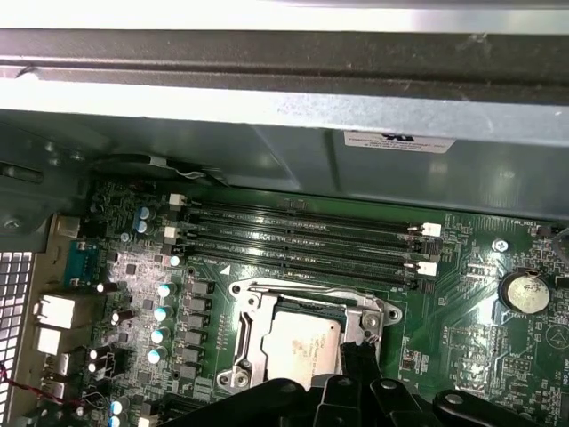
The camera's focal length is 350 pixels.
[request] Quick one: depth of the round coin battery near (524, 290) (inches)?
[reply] 7.1
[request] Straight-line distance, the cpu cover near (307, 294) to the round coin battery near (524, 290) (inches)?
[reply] 4.5
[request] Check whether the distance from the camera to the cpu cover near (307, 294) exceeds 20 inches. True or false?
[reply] False
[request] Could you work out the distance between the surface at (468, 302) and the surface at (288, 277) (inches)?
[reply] 3.9
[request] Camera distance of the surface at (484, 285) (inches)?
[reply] 7.5
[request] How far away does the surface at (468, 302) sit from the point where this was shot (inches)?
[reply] 7.5
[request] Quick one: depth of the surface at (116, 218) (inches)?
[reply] 9.3
